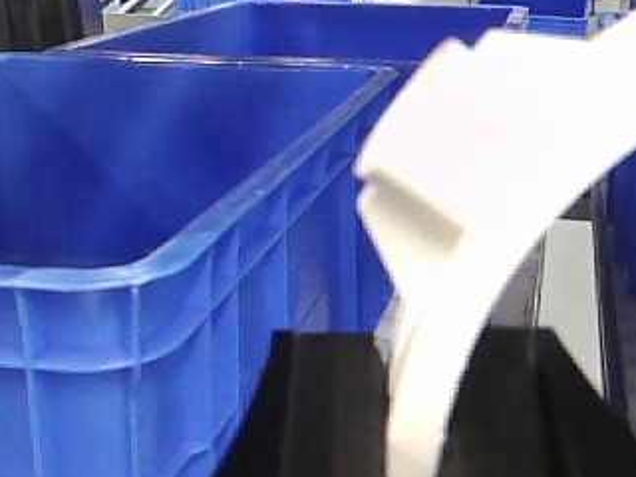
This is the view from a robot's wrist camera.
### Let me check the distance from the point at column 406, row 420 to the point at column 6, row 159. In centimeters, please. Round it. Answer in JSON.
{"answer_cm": 67}

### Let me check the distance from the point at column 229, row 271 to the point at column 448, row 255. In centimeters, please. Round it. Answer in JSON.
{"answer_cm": 27}

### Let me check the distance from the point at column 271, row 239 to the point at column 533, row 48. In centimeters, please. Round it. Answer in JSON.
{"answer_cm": 32}

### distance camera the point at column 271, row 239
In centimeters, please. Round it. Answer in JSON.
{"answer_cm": 42}

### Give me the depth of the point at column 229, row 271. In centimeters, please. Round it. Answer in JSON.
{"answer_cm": 37}

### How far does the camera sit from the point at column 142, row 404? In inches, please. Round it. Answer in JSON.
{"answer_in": 13}

